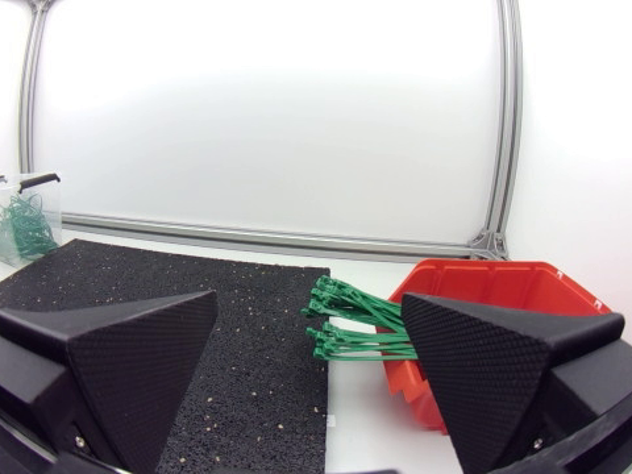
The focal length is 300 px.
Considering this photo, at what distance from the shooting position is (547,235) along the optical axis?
1.394 feet

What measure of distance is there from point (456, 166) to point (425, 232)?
0.16 m

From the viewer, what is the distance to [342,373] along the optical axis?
30.5 centimetres

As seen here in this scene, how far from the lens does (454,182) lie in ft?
1.96

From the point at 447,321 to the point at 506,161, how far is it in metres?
0.61

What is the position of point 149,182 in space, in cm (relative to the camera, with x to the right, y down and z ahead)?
(-40.1, -12.8, 63.3)

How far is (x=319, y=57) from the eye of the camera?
527 mm

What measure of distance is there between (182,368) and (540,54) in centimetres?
68.7

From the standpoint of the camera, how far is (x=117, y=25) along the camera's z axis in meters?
0.49

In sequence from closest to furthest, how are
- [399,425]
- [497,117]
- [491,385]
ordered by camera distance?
[491,385]
[399,425]
[497,117]

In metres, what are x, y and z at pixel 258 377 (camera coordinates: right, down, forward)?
(-0.058, 0.143, 0.277)

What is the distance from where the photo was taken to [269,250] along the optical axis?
0.62 m

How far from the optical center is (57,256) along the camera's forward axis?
0.45 metres

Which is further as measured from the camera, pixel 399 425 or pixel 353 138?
pixel 353 138

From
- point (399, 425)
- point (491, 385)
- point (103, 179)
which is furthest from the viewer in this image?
point (103, 179)

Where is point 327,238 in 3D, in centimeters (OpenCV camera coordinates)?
(2.3, 0.4, 61.6)

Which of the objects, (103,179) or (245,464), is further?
(103,179)

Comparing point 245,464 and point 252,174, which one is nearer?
point 245,464

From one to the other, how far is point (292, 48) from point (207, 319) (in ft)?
1.95

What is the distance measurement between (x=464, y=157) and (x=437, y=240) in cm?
19.6

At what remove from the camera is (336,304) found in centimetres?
28.8

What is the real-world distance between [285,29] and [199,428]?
66.6 cm

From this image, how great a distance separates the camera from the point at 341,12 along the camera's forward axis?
48.9 cm
